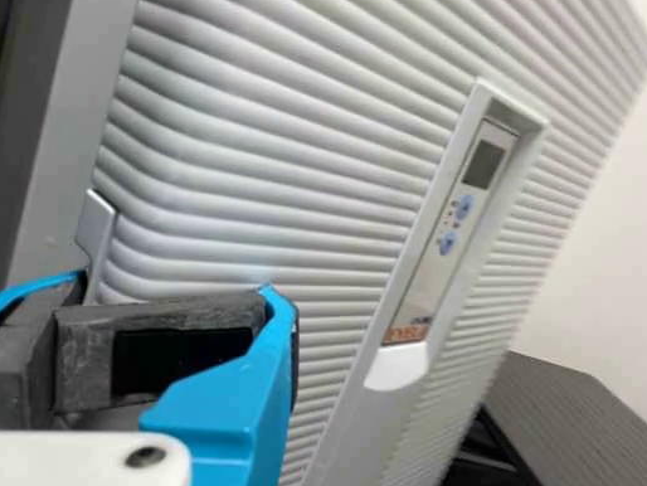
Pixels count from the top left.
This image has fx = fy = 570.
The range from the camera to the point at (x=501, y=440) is 425 mm.
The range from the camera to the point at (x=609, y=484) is 413 mm.
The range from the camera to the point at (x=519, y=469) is 402 mm.
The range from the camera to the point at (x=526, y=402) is 493 mm.
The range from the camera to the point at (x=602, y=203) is 611 mm.
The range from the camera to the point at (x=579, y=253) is 624 mm.
